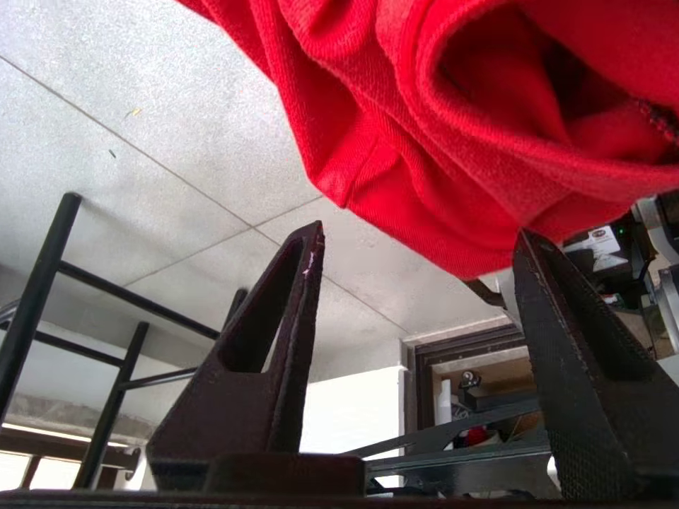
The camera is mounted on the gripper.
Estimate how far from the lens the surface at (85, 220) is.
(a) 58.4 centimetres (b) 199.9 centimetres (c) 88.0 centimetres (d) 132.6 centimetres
c
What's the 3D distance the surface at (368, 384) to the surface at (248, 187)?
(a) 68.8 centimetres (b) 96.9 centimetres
a
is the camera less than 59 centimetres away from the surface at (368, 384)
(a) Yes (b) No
b
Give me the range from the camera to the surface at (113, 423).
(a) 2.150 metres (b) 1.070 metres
b
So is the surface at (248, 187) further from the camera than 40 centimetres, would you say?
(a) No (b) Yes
b
